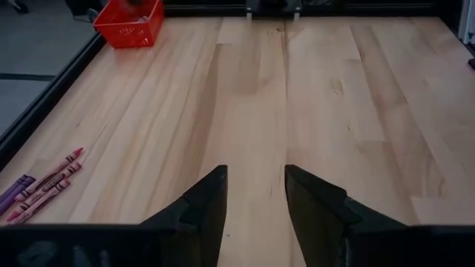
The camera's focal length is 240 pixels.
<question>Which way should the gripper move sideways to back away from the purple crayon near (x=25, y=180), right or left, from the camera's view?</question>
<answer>Right</answer>
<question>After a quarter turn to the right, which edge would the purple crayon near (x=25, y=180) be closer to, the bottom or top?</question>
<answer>Top</answer>
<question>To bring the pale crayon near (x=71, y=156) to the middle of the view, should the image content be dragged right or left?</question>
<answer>Right</answer>
